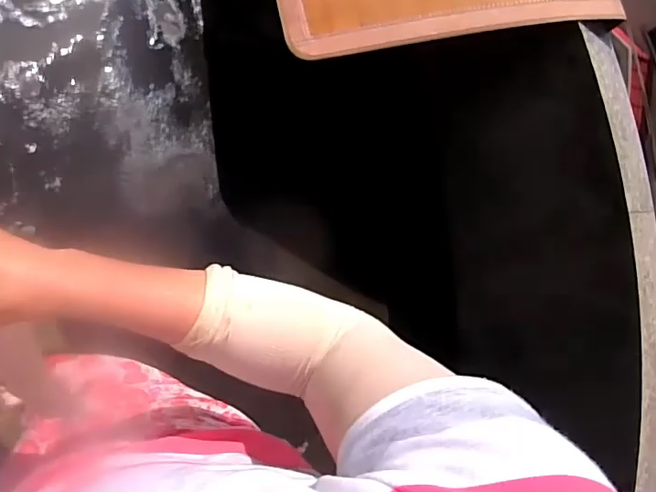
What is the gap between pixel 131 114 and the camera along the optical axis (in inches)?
52.63

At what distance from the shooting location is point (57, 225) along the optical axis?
3.938ft

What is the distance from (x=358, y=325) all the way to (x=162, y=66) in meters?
1.245

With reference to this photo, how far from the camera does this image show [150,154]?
133.1 cm

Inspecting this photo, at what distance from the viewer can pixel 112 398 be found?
55.9 centimetres

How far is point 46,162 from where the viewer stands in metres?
1.204

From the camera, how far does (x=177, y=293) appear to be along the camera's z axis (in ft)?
1.164

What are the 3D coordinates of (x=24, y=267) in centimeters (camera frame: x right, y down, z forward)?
(-18.0, 1.6, 30.4)

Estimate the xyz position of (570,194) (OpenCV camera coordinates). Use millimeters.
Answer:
(648, -104, 1377)

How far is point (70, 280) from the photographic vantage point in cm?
32.1

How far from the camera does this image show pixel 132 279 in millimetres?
342

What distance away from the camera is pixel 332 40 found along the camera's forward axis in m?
1.144

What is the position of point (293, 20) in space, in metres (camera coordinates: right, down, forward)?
(-0.056, -0.500, 1.202)

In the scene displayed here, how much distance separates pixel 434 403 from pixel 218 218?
1189mm
